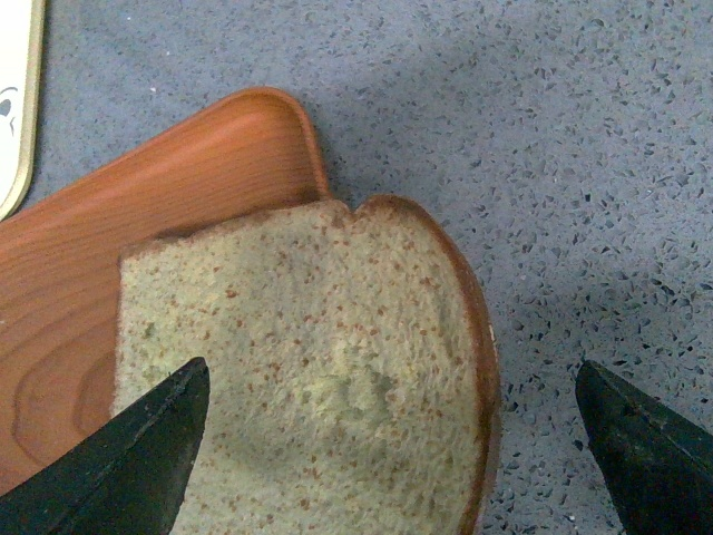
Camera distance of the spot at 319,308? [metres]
0.126 metres.
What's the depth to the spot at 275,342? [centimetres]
13.1 centimetres.
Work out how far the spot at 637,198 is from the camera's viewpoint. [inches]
5.2 inches.
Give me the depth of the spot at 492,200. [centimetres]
14.9 centimetres.
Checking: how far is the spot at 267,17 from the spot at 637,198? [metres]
0.179 metres.
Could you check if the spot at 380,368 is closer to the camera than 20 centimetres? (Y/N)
Y.
